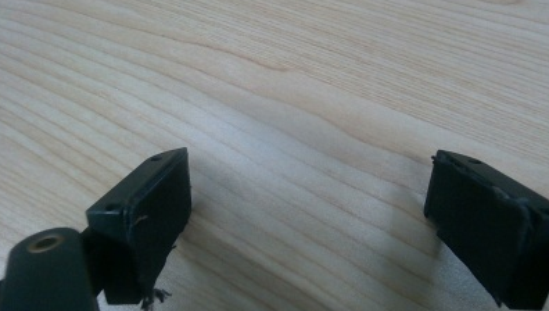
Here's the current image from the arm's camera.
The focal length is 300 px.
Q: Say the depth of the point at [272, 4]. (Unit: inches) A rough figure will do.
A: Somewhere near 6 inches.
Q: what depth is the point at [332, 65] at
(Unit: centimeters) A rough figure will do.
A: Depth: 13 centimeters.
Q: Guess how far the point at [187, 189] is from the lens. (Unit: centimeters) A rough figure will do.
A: Estimated at 9 centimeters.
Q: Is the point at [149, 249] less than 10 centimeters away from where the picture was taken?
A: Yes.
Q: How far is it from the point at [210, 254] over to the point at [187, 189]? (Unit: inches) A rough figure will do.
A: About 1 inch apart.
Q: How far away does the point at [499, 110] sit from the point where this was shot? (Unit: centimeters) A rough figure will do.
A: I'd say 12 centimeters.
